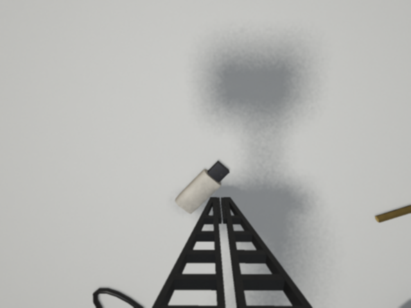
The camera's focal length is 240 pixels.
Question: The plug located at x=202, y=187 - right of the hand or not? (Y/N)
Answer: N.

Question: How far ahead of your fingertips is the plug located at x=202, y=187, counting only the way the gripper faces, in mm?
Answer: 15 mm.

